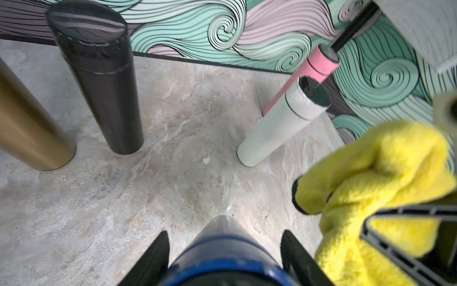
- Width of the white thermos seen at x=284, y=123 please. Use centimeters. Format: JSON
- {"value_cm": 6.1}
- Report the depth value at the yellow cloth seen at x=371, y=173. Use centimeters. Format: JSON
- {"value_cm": 10.6}
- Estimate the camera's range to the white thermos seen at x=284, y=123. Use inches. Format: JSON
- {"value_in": 10.9}
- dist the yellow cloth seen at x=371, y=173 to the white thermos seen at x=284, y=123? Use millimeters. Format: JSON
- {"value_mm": 179}
